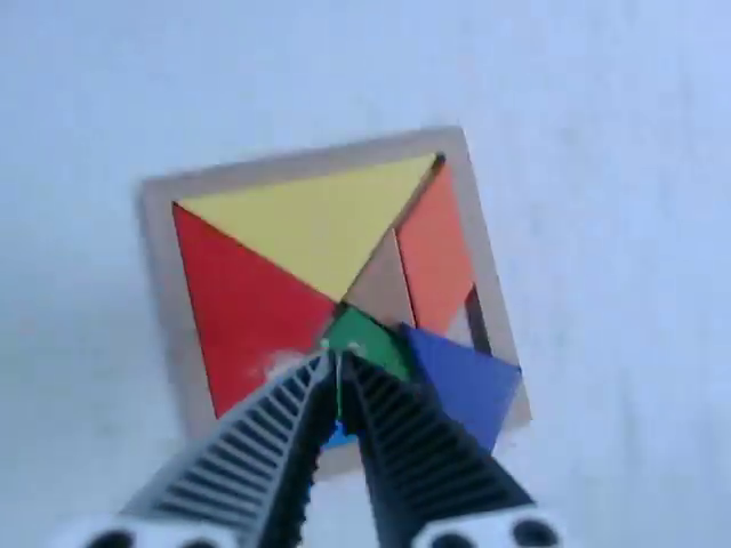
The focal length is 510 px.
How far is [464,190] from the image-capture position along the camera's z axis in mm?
198

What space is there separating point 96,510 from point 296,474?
13.1cm

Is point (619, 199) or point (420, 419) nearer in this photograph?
point (420, 419)

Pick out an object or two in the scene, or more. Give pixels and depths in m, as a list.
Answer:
- wooden tray (299, 161): 0.193 m
- blue triangle (463, 381): 0.184 m

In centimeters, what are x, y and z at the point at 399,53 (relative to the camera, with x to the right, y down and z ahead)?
(1.4, -9.0, 21.0)

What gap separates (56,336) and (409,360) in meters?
0.13

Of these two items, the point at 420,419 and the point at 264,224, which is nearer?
the point at 420,419

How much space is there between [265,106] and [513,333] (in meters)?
0.13

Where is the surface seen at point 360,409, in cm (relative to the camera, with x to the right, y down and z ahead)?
(-0.1, 2.7, 10.6)

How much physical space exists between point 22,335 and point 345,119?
0.14m

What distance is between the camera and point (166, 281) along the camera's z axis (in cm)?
18.3

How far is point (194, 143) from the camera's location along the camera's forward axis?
198 millimetres

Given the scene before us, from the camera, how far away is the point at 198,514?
7.9cm

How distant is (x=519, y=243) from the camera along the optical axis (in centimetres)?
20.8

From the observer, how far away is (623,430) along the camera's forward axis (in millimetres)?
207

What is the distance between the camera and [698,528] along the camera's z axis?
0.21 metres

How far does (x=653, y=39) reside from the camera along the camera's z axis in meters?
0.22

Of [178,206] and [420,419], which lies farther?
[178,206]
